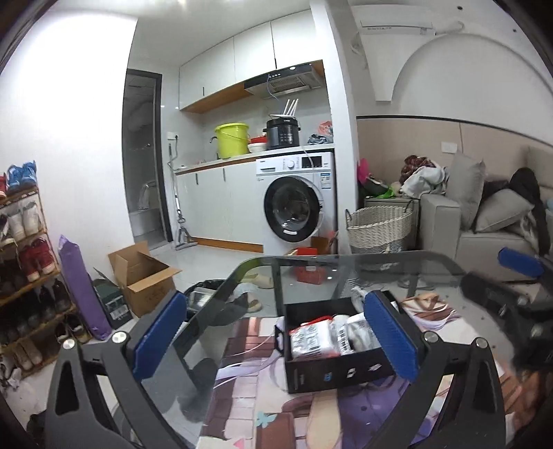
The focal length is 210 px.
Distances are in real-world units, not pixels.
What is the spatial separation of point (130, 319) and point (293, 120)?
1787 millimetres

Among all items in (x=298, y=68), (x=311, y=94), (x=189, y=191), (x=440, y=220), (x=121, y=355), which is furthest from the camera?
(x=189, y=191)

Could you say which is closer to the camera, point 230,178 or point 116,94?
point 116,94

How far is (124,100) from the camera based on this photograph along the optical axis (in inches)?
57.78

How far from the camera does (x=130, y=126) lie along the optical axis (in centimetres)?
162.8

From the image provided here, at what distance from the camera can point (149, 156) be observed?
6.213 feet

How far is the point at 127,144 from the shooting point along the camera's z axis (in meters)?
1.642

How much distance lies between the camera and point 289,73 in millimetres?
1448

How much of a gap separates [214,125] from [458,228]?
2.600 m

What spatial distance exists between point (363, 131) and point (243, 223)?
1370mm

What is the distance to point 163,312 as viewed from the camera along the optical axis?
8.2 centimetres

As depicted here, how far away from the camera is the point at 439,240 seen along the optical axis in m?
0.943

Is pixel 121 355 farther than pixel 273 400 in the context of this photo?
No

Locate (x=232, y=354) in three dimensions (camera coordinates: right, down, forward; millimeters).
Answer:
(-67, 195, 286)

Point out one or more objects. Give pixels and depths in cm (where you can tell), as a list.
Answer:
- washing machine [297,200]: 153.3 cm
- wicker basket [378,226]: 106.6 cm
- grey sofa [479,251]
- shoe rack [24,262]
- black open box [340,366]: 19.4 cm
- cardboard box [143,276]

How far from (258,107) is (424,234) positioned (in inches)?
77.10

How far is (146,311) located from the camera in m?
1.000

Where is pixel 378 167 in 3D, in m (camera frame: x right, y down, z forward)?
(0.896, -0.540, 1.641)
